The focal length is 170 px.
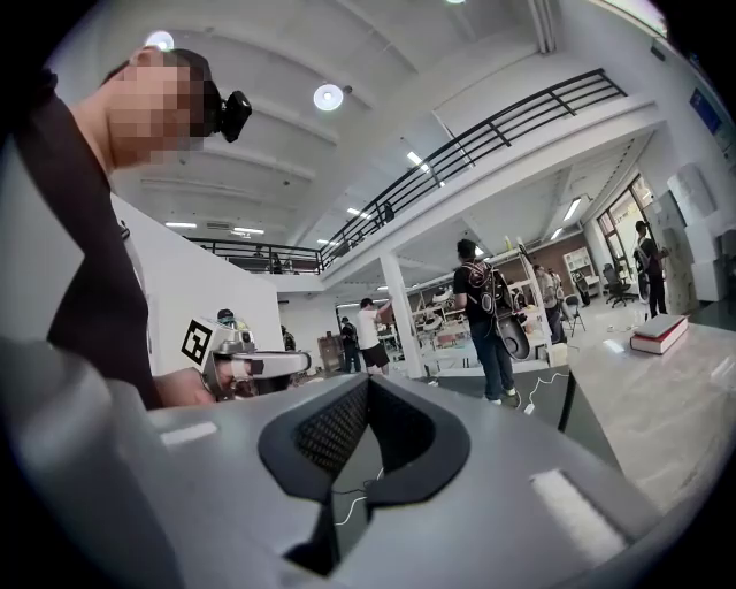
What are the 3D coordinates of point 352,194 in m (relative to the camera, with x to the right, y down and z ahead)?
(-0.722, -3.580, 6.129)

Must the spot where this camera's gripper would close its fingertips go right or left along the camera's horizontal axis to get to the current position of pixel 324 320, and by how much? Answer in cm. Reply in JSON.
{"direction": "left", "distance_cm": 143.9}

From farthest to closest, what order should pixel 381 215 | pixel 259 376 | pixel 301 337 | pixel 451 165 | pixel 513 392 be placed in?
1. pixel 301 337
2. pixel 381 215
3. pixel 451 165
4. pixel 513 392
5. pixel 259 376

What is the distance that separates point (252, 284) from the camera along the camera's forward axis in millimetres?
2243

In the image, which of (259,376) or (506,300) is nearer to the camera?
(259,376)

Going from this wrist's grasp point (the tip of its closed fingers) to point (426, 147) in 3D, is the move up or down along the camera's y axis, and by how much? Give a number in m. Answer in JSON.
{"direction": "up", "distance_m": 4.409}

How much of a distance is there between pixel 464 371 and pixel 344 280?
3.360 m

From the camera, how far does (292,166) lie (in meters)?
4.380

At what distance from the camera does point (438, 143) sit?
412.3cm

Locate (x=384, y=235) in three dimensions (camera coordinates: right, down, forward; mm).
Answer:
(252, -1005, 3174)

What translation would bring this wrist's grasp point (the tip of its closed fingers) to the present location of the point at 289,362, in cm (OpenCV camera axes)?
(-10.5, 4.8, 10.5)

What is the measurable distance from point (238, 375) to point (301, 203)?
6968mm

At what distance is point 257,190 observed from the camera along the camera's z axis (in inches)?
184.44

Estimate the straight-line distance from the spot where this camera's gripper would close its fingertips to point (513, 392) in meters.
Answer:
2.294

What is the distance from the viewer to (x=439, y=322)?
279.9 centimetres

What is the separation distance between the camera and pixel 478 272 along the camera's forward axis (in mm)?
1540

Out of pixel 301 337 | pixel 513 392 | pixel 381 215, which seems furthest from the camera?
pixel 301 337

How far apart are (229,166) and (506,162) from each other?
6440 mm

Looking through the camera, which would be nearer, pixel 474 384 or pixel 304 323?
pixel 474 384

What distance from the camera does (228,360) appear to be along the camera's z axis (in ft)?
0.606

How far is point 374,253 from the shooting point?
348.4cm

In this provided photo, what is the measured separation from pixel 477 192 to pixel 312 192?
5.231 m

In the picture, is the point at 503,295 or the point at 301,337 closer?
the point at 503,295

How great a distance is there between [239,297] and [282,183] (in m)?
4.676

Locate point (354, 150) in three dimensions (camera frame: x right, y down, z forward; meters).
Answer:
(-0.467, -3.904, 4.106)

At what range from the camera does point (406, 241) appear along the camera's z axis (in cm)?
293.7

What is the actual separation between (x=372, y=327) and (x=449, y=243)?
2.755m
